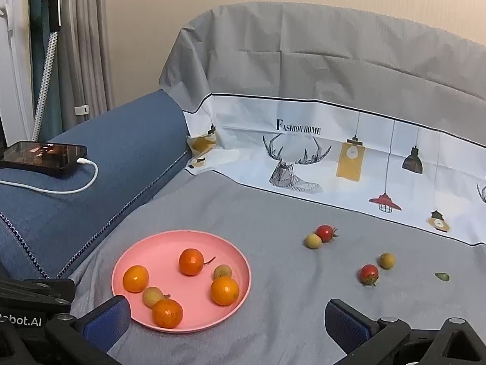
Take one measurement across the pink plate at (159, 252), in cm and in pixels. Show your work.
Physical span ~ 19.8 cm
Edge pixels: (111, 281), (250, 281)
Apparent span = 250 - 111 = 139 px
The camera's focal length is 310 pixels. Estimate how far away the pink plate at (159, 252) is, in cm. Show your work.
Depth = focal length * physical span / apparent span = 310 * 19.8 / 139 = 44.2 cm
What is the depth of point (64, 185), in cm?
40.1
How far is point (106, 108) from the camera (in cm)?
107.6
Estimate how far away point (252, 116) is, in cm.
76.7
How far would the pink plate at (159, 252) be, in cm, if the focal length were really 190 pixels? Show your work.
Depth = focal length * physical span / apparent span = 190 * 19.8 / 139 = 27.1 cm
